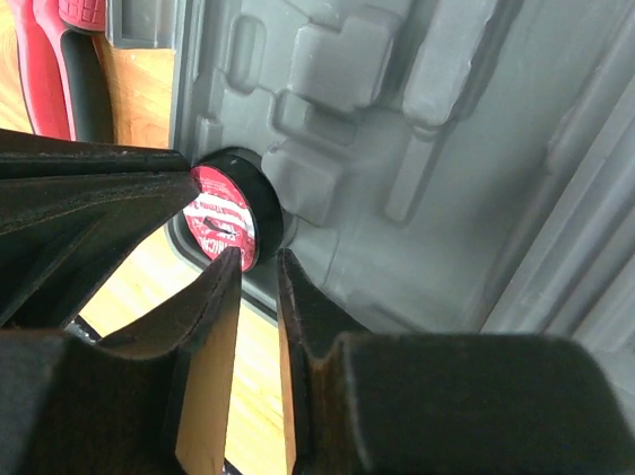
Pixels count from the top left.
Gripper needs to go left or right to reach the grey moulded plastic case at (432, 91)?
From what I can see, right.

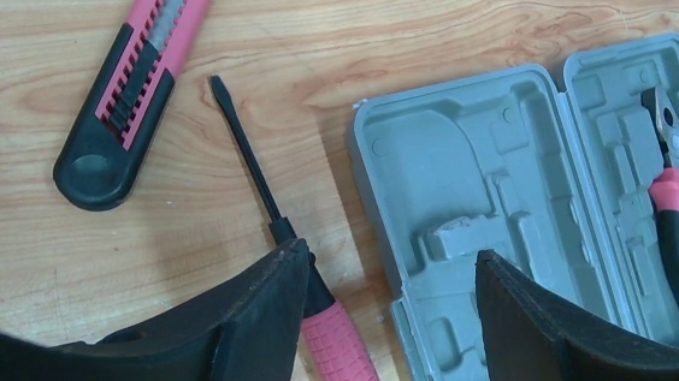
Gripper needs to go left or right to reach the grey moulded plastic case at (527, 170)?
From what I can see, right.

